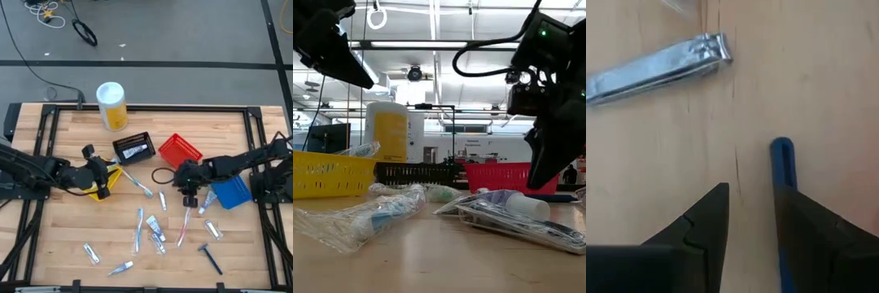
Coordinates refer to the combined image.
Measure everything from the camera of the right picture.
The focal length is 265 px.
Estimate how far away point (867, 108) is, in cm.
13.1
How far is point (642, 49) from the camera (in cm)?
13.7
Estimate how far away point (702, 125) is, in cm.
13.2
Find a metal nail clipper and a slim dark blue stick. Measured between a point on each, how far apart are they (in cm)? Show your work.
Metal nail clipper: at (653, 69), depth: about 12.5 cm
Slim dark blue stick: at (783, 159), depth: about 12.6 cm
Difference across the image: about 7.5 cm
Depth difference = 12.6 - 12.5 = 0.1 cm
Straight-line distance = sqrt(difference across the image^2 + depth difference^2) = sqrt(7.5^2 + 0.1^2) = 7.5 cm
